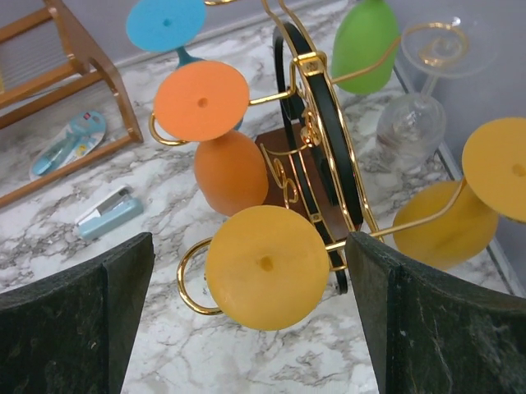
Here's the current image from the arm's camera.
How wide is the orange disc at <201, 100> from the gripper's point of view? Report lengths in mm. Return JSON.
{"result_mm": 73}
